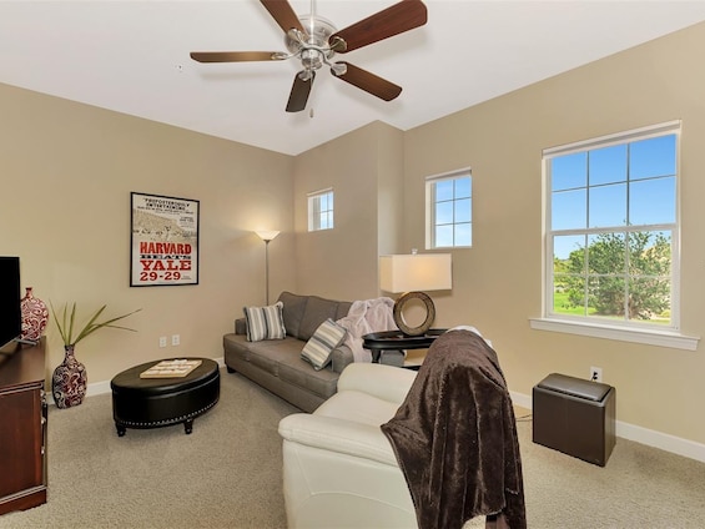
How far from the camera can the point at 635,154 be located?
2534mm

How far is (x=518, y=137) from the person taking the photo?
3032mm

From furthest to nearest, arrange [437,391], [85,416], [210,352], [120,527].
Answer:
[210,352] > [85,416] > [120,527] > [437,391]

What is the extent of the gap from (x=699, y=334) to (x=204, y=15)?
376cm

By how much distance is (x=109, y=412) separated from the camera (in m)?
2.93

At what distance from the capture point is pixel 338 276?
4.24 m

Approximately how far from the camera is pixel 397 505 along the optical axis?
1.33 metres

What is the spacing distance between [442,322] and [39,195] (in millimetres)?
4055

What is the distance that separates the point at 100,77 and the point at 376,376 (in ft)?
10.7

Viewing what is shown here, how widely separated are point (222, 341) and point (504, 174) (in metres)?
3.66

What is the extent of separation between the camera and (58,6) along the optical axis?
205cm

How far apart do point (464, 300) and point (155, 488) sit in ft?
9.41

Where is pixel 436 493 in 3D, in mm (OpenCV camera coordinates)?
(292, 801, 1195)

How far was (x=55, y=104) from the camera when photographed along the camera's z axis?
3.14m

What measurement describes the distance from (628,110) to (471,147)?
47.5 inches

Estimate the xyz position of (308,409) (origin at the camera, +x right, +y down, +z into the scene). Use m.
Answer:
(-0.35, 1.17, 2.73)

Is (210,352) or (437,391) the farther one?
(210,352)

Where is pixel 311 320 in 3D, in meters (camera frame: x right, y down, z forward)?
(-0.44, 0.60, 3.65)

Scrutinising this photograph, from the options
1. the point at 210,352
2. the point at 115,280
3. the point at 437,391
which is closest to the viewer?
the point at 437,391

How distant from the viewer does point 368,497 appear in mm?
1368

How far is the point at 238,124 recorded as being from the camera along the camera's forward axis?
3783 mm

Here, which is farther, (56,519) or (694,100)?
(694,100)

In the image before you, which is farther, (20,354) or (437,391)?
(20,354)
